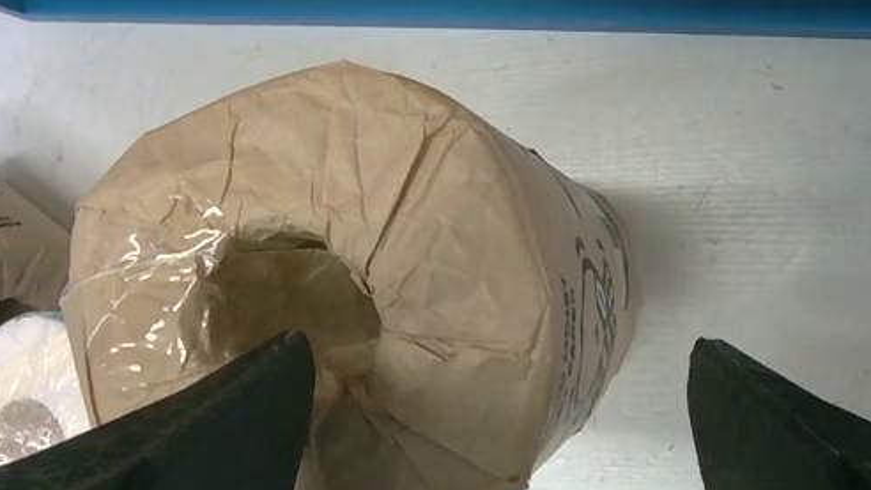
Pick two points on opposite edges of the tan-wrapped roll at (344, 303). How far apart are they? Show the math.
Real size ≈ 9.8 cm
Opposite edges: (156, 131), (530, 474)
Size in pixels = √((530 - 156)² + (474 - 131)²) = 507 px
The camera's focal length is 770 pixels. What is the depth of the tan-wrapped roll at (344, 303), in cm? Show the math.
Depth = focal length × real size / size in pixels = 770 × 9.8 / 507 = 14.9 cm
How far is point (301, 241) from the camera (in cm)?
15.6
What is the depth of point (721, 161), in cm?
33.4
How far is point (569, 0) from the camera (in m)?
0.347
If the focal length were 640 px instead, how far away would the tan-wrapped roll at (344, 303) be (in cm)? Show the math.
Depth = focal length × real size / size in pixels = 640 × 9.8 / 507 = 12.4 cm
